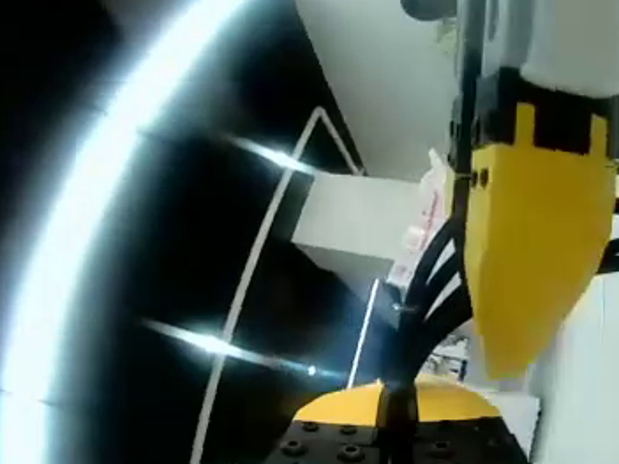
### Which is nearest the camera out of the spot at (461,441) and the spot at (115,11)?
the spot at (461,441)

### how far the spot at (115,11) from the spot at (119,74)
approx. 38 centimeters

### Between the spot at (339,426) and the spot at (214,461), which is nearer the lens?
the spot at (339,426)

